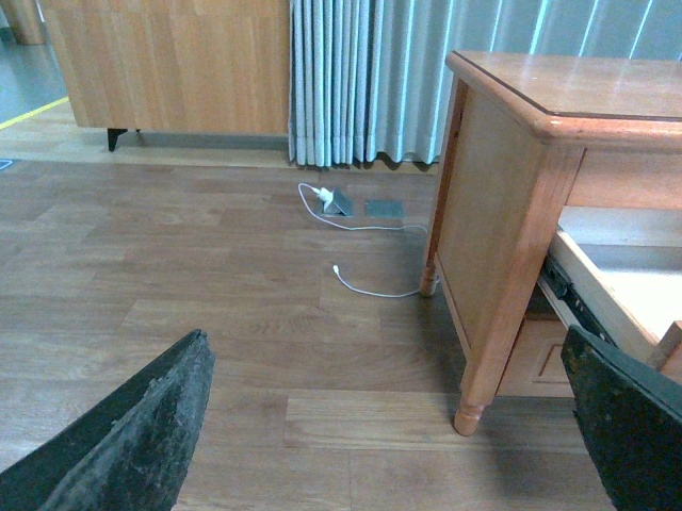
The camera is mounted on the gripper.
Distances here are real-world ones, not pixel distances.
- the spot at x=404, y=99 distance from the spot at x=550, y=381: 1.24 metres.
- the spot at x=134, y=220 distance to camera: 1.26 metres.
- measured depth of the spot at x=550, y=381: 0.59 metres.
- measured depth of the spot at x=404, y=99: 1.57 metres.
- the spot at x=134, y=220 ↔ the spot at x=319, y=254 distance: 0.58 metres.
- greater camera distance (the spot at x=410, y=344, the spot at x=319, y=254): The spot at x=319, y=254.
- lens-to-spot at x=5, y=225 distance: 1.21 metres.
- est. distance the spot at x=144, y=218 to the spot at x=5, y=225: 0.38 metres.
